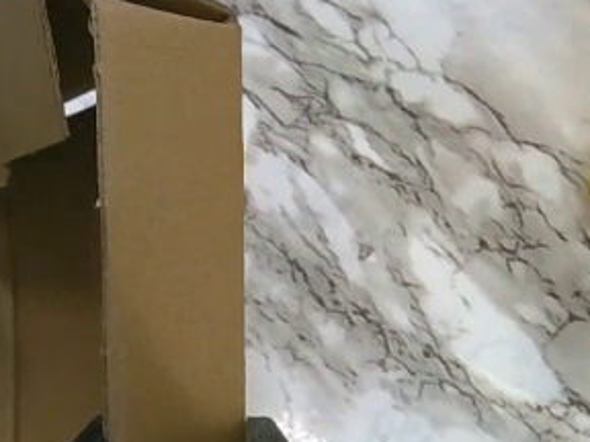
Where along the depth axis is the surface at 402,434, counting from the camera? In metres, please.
~0.28 m
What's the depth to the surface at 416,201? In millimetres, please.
~296 mm
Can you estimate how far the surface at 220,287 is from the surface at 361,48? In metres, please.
~0.19 m
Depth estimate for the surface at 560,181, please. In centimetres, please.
~31 cm
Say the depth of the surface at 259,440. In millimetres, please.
~124 mm
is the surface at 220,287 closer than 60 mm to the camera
No
